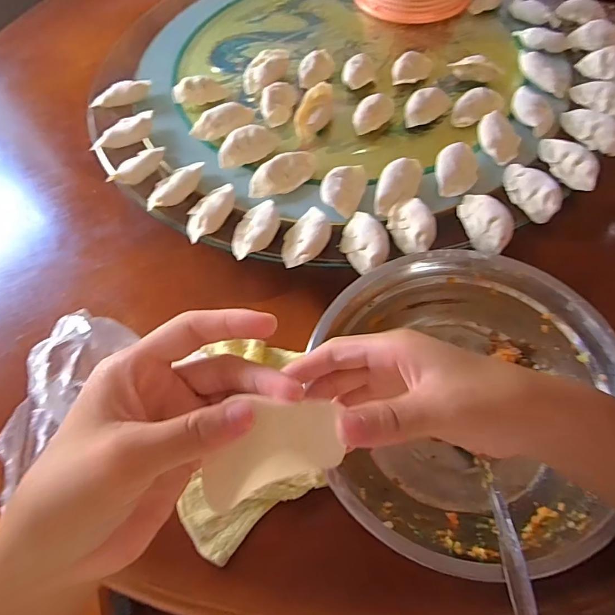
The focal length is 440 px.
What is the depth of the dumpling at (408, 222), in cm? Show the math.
Edges: (400, 203), (426, 251)
Real span ≈ 5.2 cm
Span in the image = √((426 - 400)² + (251 - 203)²) = 55 px
Depth = focal length × real span / span in the image = 440 × 5.2 / 55 = 41.6 cm
